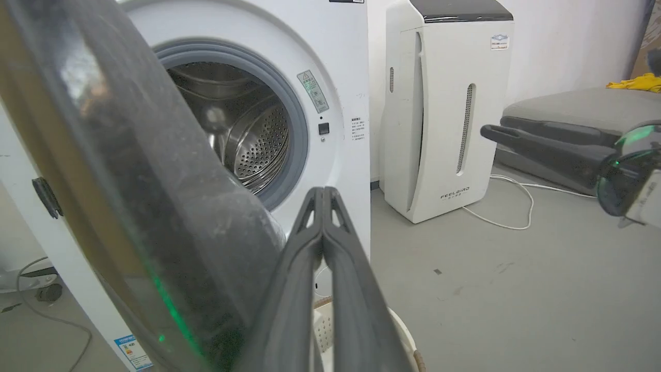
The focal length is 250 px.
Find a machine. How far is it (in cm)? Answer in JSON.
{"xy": [448, 36], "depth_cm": 69.2}
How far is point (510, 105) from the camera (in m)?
1.195
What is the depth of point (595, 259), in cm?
72.9
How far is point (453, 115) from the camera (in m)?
0.794
